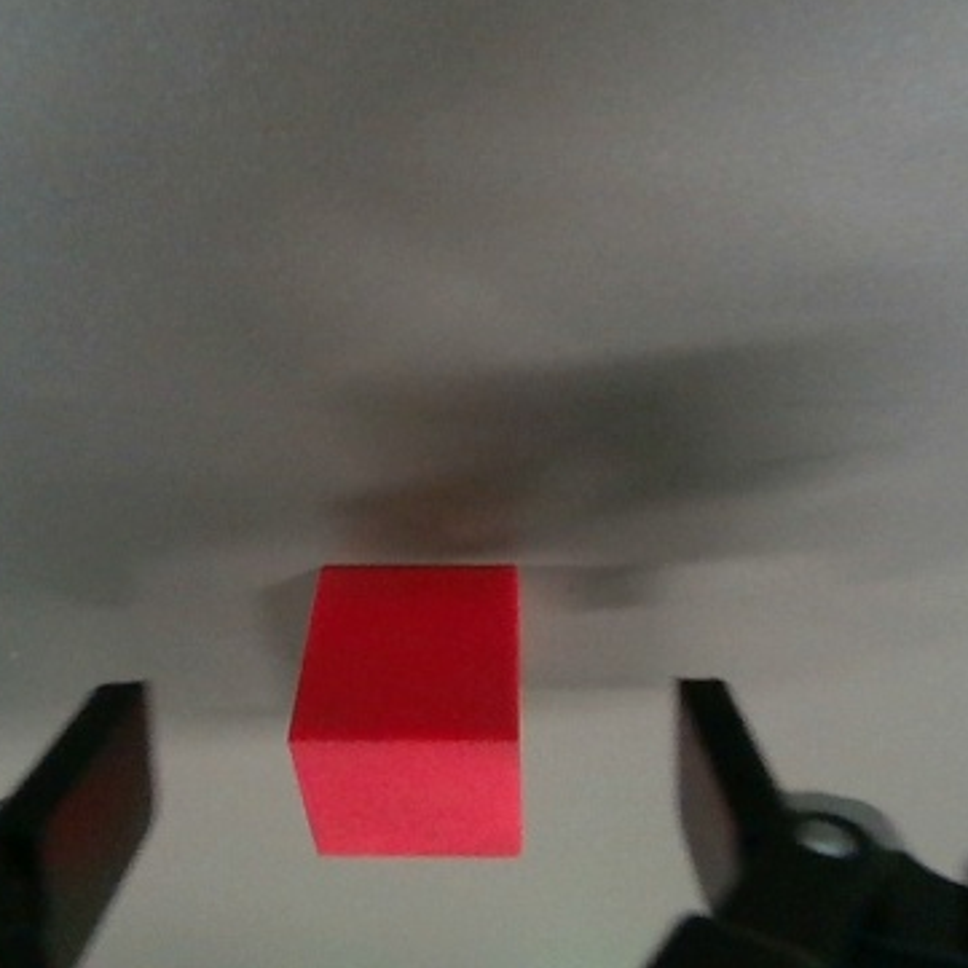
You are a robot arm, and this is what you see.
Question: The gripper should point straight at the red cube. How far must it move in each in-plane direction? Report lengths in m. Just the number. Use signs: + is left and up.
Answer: (0.001, -0.001)

